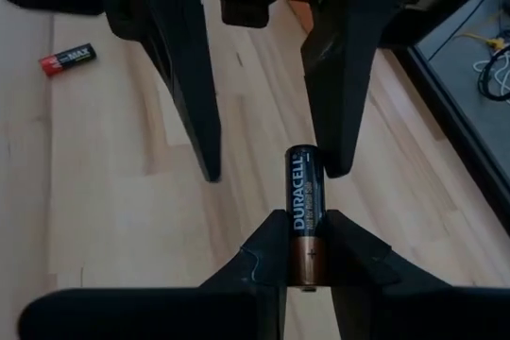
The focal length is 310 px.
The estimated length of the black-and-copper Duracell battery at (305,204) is two inches.
